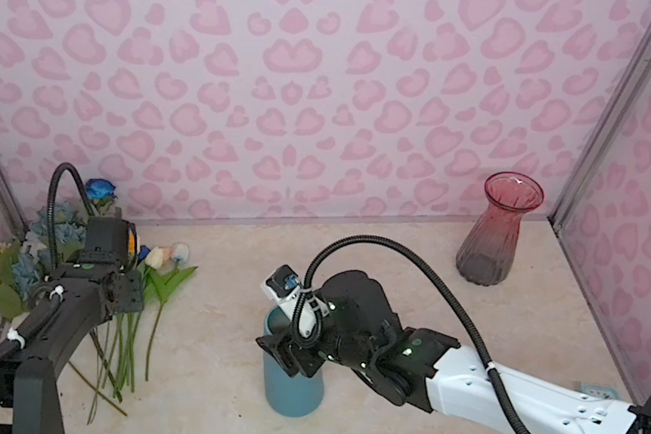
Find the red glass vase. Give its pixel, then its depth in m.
(485, 253), 1.062 m
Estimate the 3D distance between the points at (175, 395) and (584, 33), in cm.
92.0
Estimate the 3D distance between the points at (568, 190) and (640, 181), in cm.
17.1
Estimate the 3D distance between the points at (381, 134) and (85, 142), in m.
0.576
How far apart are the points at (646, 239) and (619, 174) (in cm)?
14.4
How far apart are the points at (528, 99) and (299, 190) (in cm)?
46.4
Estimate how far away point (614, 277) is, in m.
1.109
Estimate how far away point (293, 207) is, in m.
1.238
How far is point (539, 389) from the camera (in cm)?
52.4
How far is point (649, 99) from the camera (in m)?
0.997
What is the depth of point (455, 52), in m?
0.980
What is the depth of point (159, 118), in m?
1.066
